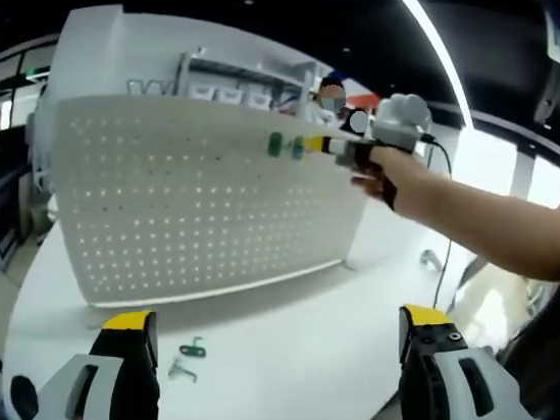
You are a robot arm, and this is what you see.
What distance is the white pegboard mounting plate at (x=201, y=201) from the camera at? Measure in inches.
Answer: 13.2 inches from the camera.
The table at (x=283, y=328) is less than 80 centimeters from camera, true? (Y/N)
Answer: Y
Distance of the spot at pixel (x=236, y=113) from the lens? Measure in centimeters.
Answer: It's about 31.1 centimeters away.
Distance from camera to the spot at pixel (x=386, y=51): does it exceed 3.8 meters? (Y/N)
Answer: N
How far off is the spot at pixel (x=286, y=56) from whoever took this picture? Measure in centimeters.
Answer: It's roughly 266.2 centimeters from the lens.
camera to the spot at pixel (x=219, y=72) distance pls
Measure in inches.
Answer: Its depth is about 85.5 inches.
